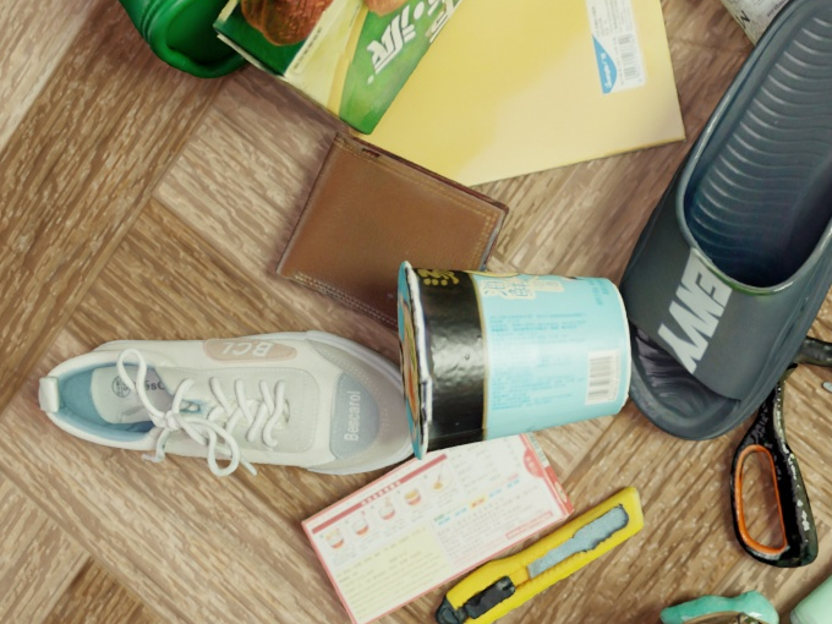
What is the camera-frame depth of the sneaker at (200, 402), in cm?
69.2
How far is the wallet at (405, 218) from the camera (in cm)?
68.9
